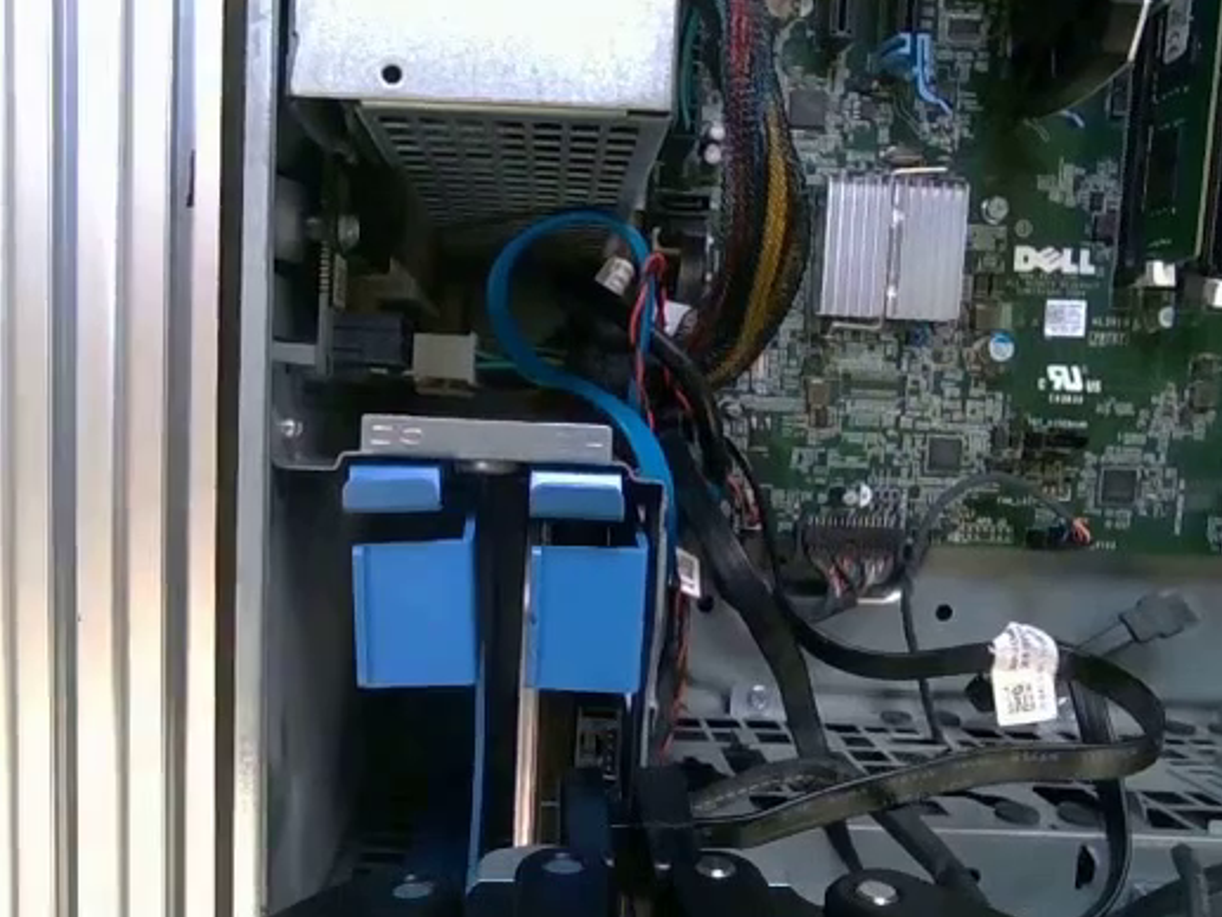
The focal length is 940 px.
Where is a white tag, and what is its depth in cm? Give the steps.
Location: (1027, 655)
Endpoints: (991, 675), (1055, 675)
Size in pixels = 1055 - 991 = 64 px
True size ≈ 1.3 cm
Distance from the camera = focal length × true size / size in pixels = 940 × 1.3 / 64 = 19.1 cm
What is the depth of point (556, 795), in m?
0.17
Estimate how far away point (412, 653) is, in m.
0.17
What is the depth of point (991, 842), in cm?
22.9
